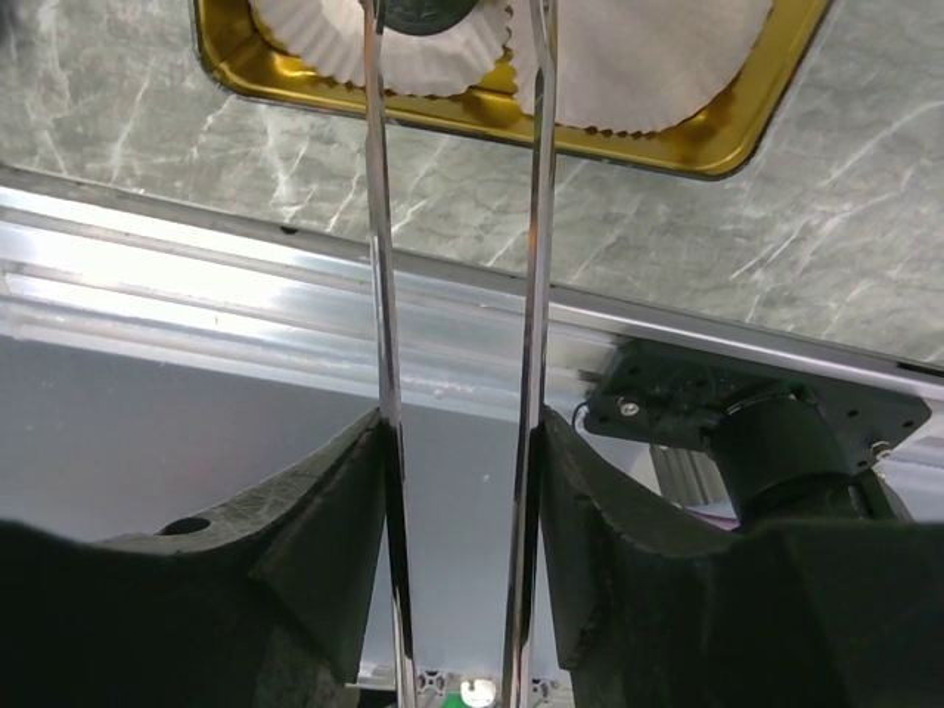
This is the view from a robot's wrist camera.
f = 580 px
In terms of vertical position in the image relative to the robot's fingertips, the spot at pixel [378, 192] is further up.
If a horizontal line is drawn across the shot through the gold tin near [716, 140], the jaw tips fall below it.
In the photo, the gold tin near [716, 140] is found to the right of the gripper.
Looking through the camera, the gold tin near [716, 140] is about 19.7 cm away.
